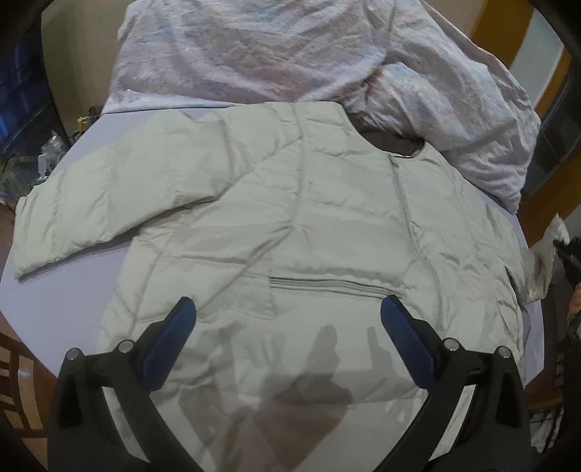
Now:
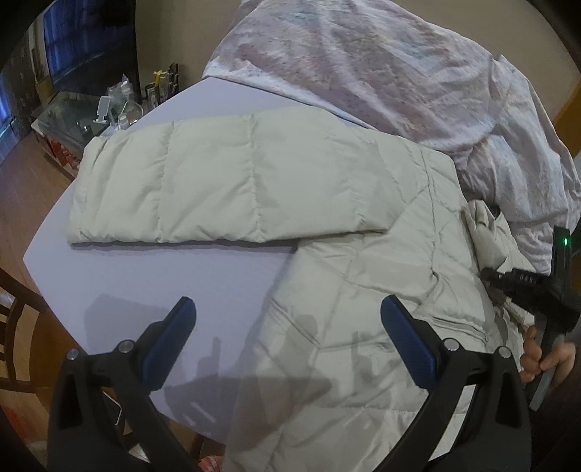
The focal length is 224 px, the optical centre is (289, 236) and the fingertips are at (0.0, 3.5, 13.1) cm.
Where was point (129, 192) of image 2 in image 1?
[39, 230]
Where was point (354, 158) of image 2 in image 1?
[182, 142]
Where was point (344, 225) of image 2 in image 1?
[160, 206]
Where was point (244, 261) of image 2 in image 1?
[105, 259]
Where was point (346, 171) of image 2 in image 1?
[171, 156]
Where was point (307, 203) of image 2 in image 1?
[134, 197]
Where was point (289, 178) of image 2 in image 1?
[126, 182]
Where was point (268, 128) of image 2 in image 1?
[124, 146]
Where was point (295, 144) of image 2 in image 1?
[136, 151]
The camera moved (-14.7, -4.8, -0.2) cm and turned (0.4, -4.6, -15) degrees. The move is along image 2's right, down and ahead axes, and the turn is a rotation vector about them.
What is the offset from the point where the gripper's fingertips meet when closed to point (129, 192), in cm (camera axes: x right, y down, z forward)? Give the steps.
Match in image 1: (39, 230)
Lens distortion: too large to triangulate
Depth ≈ 17.6 cm
Right of the camera ≈ -15.8 cm
Down from the camera ≈ -4.4 cm
From the fingertips = (right, down, depth) - fingertips = (-15.8, -4.4, 17.6) - (0.0, 3.5, 13.1) = (-15.8, -7.9, 4.5) cm
Is that point where the fingertips would close? no
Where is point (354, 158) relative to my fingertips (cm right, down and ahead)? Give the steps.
Match in image 1: (182, 142)
Lens distortion: too large to triangulate
Depth ≈ 23.5 cm
Right of the camera ≈ 7.3 cm
Down from the camera ≈ -8.9 cm
From the fingertips = (right, down, depth) - fingertips = (7.3, -8.9, 23.5) - (0.0, 3.5, 13.1) = (7.3, -12.4, 10.4) cm
Is that point where the fingertips would close? no
